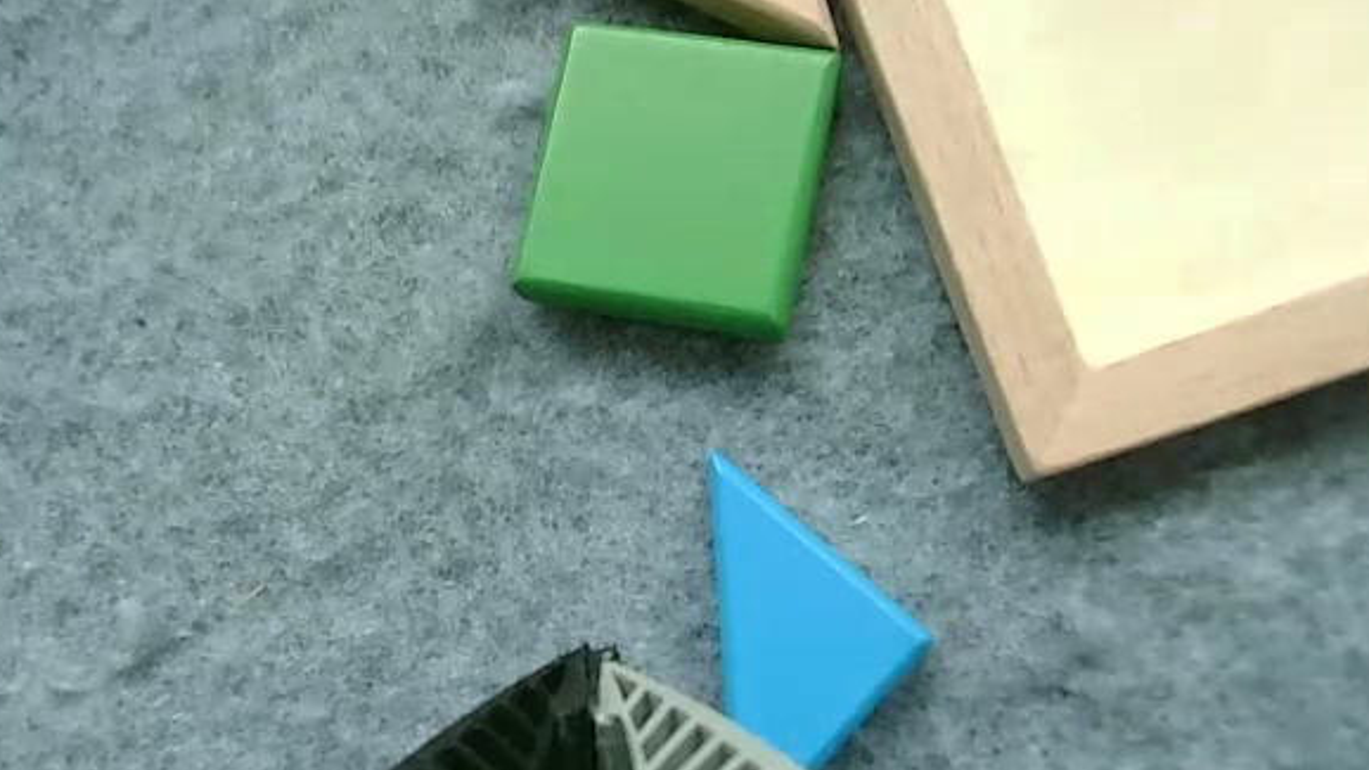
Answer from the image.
The span of the green square from edge to edge is 3.5 centimetres.
The distance from the camera to the green square is 13.3 centimetres.
